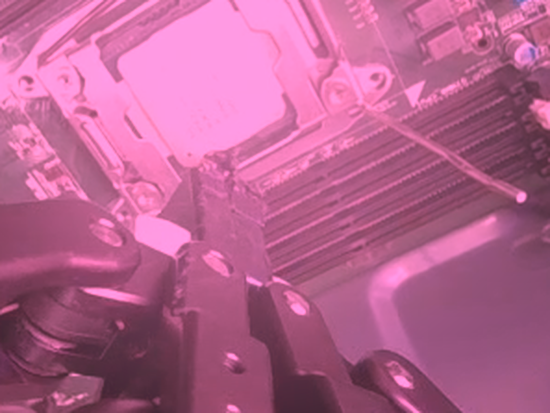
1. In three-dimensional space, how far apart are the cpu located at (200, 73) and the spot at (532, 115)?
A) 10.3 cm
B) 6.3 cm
A
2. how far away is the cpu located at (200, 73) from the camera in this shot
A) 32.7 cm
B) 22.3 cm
B
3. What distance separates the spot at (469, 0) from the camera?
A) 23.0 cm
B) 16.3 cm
A
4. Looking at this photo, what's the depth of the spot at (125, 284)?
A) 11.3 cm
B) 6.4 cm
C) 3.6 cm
A
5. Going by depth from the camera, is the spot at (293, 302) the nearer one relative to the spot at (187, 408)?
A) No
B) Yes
A
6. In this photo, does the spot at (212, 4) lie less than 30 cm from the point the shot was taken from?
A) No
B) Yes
B
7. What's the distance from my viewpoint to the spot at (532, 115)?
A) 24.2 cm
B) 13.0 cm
A
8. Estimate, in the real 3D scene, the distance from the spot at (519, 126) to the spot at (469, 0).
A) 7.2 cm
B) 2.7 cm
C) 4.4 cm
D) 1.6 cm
C
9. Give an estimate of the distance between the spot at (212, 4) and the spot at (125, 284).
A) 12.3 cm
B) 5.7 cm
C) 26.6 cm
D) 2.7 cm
A
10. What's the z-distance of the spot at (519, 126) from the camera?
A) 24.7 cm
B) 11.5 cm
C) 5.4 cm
A
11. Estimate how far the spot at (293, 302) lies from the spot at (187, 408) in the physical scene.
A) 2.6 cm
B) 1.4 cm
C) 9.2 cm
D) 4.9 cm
D
